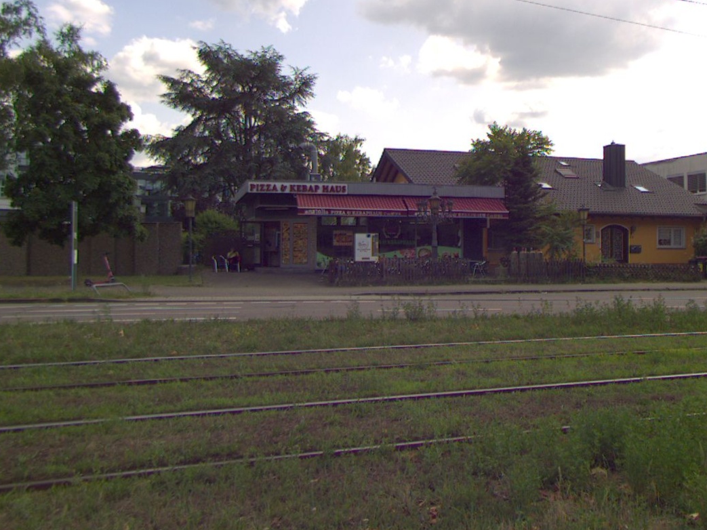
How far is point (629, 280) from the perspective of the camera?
26102 millimetres

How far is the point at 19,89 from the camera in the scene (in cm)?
2715

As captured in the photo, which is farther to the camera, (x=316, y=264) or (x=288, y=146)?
(x=288, y=146)

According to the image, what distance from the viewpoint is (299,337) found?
32.8ft

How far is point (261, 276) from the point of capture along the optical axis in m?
27.1

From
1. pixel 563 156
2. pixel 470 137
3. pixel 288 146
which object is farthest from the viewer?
pixel 288 146

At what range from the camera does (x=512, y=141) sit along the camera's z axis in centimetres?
3193

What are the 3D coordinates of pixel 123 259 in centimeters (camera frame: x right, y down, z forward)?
(-1022, -26, 3113)

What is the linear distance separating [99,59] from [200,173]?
925 inches

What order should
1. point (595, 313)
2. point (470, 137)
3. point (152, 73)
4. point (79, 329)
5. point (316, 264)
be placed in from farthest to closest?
point (152, 73) > point (470, 137) > point (316, 264) > point (595, 313) > point (79, 329)

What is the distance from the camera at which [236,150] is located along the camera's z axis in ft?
198

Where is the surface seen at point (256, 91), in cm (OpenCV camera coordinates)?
(-804, -1398, 5628)

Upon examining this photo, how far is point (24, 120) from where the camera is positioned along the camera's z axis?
92.1ft

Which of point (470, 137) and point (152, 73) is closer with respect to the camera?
point (470, 137)

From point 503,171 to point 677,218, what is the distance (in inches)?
565

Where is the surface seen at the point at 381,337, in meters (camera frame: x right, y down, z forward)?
(0.43, 1.04, 10.03)

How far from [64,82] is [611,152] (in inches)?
1205

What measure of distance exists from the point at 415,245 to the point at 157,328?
21656 millimetres

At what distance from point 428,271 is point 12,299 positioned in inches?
572

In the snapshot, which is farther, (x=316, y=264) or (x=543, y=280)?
(x=316, y=264)

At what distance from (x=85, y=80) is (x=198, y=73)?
29.6 meters

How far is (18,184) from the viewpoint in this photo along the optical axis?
86.1 feet

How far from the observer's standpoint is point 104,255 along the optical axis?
31.1 m
